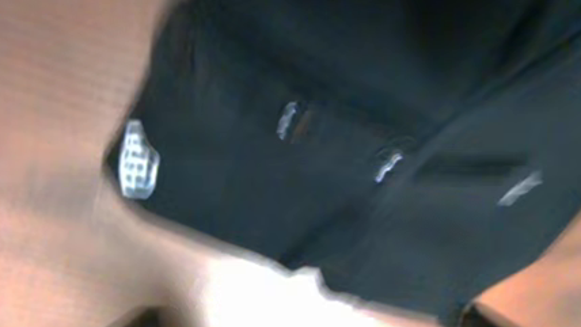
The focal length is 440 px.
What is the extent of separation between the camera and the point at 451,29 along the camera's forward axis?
194 millimetres

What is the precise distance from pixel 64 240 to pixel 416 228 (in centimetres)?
19.0

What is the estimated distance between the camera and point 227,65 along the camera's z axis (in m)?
0.196

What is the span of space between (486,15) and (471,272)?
0.137 metres

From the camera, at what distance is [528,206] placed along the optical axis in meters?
0.228

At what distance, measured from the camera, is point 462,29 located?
194mm

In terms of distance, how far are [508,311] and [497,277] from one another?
0.101 ft

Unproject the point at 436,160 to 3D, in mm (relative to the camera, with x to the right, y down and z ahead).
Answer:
(72, -1, 216)

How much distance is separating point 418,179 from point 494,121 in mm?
46

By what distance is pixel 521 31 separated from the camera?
0.195 meters

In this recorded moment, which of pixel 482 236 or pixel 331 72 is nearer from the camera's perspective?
pixel 331 72

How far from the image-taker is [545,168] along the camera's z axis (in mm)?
221

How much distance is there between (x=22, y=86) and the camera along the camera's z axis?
0.213 meters

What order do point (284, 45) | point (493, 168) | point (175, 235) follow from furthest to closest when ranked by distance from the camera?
point (175, 235), point (493, 168), point (284, 45)

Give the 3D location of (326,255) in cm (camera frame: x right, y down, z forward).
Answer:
(2.0, 5.0, 23.6)

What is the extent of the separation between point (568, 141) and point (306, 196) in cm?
13.6

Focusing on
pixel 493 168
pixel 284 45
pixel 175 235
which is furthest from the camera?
pixel 175 235

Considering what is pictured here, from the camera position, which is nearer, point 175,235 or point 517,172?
point 517,172

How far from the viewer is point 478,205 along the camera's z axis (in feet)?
0.741

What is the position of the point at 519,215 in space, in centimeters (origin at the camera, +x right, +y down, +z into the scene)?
(12.3, 2.8, 22.9)

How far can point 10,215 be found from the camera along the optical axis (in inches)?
9.38

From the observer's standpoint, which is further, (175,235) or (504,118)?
(175,235)
